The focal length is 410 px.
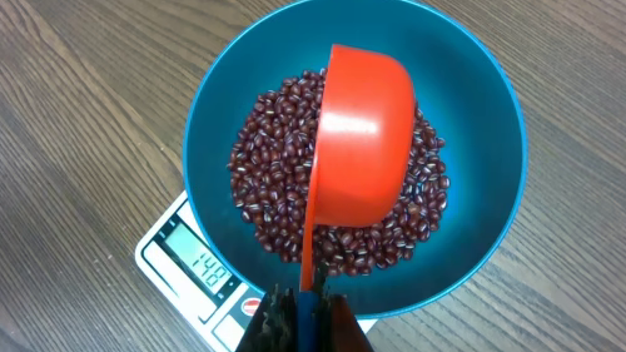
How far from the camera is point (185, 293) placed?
0.896 feet

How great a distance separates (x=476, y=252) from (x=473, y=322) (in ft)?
0.345

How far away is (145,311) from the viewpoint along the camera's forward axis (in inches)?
11.36

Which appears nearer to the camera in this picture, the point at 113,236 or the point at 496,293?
the point at 496,293

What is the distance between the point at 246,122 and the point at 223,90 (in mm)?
30

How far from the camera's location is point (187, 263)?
0.279 metres

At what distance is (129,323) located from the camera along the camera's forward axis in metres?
0.287

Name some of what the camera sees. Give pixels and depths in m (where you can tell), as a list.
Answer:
- white scale (190, 254): 0.279 m
- orange-red scoop (366, 142)
- blue bowl (485, 130): 0.219 m

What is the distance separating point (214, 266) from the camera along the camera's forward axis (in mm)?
276

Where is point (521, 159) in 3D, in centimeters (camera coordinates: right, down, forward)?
(9.7, -0.8, 18.7)

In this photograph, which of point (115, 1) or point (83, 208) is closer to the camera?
point (83, 208)

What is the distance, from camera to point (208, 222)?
0.202 m

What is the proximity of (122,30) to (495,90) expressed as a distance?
30.6cm

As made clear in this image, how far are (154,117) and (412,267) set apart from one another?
0.229m

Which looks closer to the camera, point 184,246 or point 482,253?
point 482,253

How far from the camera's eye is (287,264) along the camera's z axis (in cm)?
23.1

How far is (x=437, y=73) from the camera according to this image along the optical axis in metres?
0.237

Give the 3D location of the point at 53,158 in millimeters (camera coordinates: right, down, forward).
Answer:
(-207, -14, 323)
